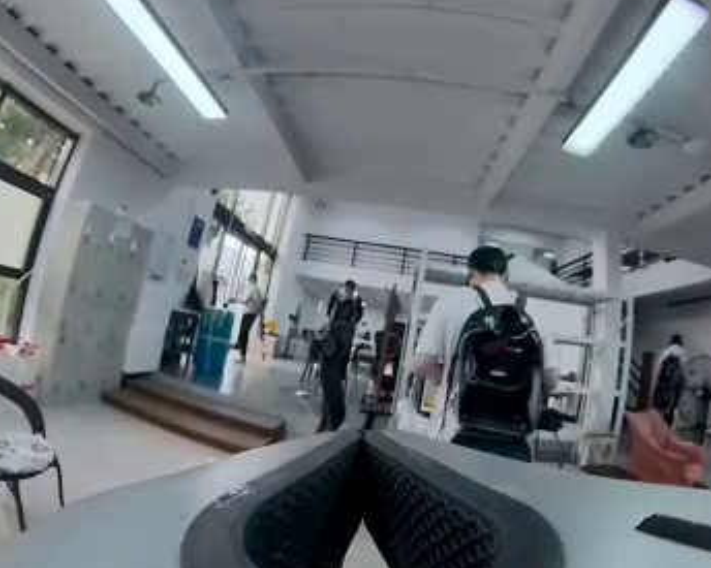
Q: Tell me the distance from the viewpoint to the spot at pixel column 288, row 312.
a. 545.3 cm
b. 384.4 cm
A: a
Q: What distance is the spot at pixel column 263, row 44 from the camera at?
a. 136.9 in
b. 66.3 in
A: b
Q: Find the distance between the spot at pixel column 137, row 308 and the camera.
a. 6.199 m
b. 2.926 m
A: b
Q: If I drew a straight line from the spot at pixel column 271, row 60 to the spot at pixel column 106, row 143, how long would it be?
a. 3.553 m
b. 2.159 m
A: b
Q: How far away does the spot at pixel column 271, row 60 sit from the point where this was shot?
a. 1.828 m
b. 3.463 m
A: a
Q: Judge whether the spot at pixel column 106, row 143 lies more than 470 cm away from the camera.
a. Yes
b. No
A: b
